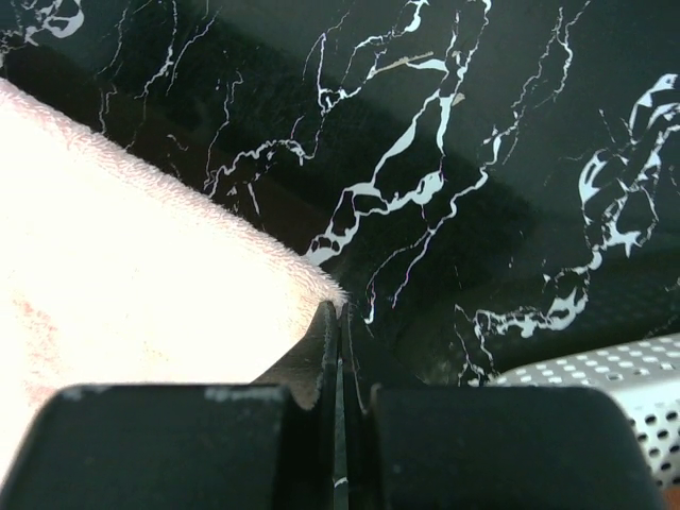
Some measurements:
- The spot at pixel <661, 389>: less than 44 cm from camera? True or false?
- true
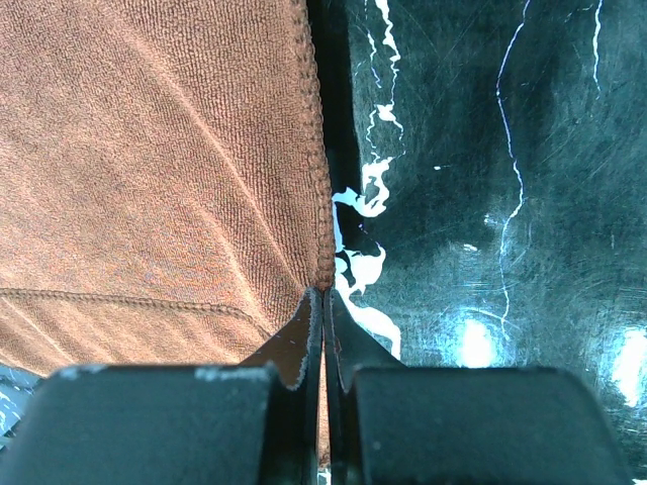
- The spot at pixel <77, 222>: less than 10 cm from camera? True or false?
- false
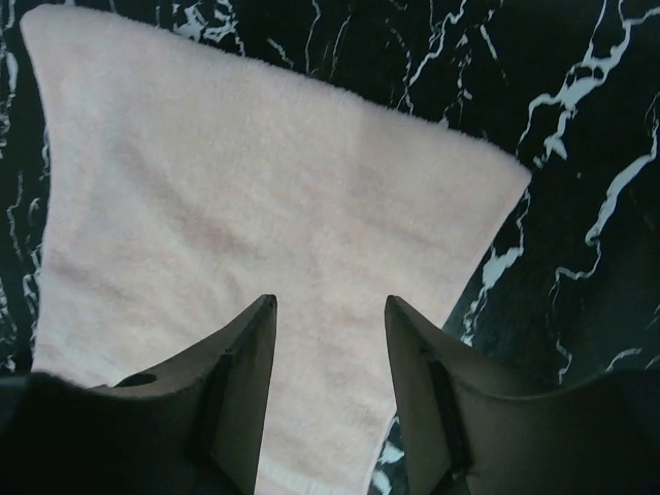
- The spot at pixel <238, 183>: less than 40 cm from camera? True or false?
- true
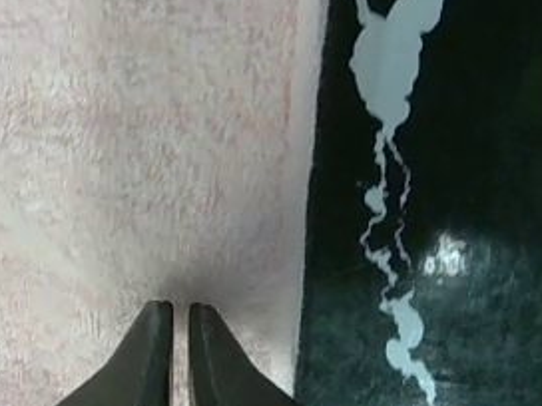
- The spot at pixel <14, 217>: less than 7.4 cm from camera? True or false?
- false
